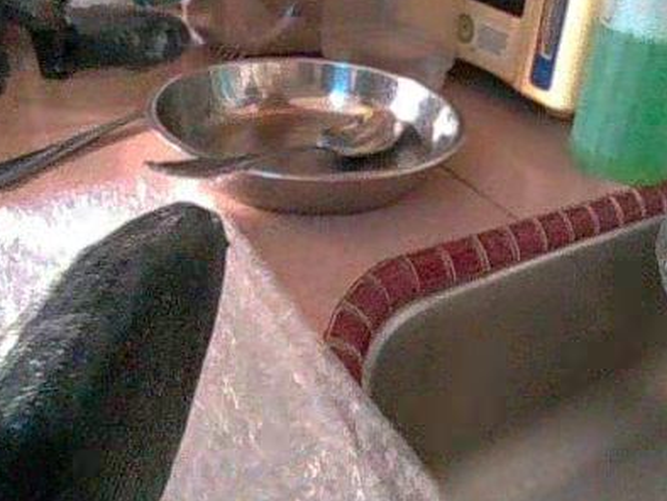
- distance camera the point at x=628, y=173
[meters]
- 0.362 meters.
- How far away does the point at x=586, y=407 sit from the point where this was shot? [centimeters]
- 40.0 centimeters.
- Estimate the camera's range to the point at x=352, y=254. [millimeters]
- 295 millimeters.
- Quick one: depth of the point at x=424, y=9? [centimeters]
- 43.4 centimeters.
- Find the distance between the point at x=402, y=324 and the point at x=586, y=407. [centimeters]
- 18.0 centimeters.
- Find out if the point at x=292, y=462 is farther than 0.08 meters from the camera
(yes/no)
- Yes.
